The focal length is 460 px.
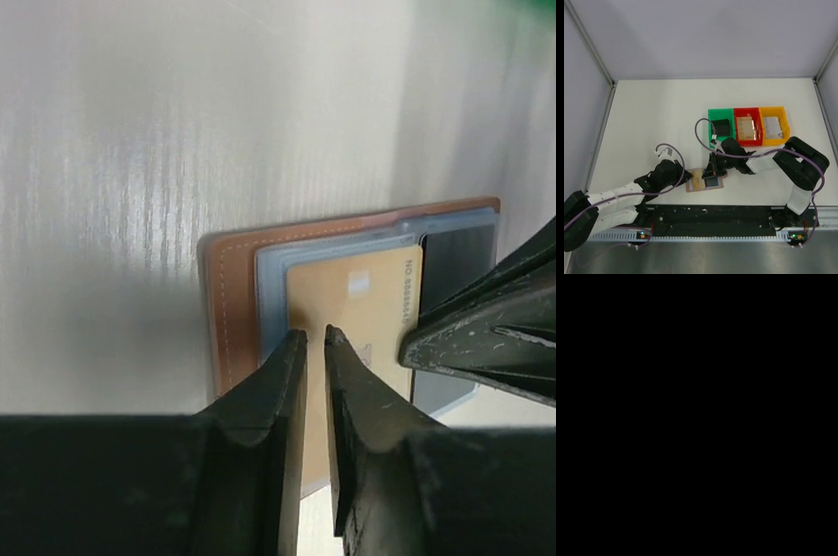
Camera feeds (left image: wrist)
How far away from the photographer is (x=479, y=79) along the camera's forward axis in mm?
191

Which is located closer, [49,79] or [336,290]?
[49,79]

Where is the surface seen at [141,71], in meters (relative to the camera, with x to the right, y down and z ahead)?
(-0.032, -0.049, 0.112)

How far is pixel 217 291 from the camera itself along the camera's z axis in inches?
5.36

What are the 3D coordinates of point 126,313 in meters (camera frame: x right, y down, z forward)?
(-0.039, 0.009, 0.123)

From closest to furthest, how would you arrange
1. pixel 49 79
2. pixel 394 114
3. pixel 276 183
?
pixel 49 79, pixel 276 183, pixel 394 114

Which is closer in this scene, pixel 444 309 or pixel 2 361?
pixel 2 361

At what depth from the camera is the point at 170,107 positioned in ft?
0.386

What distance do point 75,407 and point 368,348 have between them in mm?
100

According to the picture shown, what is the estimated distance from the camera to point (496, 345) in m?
0.169

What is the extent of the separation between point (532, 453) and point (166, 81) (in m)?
0.114

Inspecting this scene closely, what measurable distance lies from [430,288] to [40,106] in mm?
148

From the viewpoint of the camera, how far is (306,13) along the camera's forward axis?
13.4 cm

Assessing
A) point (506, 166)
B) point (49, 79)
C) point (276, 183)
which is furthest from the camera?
point (506, 166)

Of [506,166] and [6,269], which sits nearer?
[6,269]

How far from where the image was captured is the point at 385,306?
172 millimetres

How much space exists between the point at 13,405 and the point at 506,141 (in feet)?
0.730

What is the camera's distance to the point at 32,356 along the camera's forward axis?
112 mm

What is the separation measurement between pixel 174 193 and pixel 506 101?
17.0 centimetres

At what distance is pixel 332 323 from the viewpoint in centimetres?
16.0

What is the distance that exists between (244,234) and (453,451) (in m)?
0.111

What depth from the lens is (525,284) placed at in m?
0.158

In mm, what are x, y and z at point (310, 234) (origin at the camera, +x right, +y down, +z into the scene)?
(11, -14, 153)
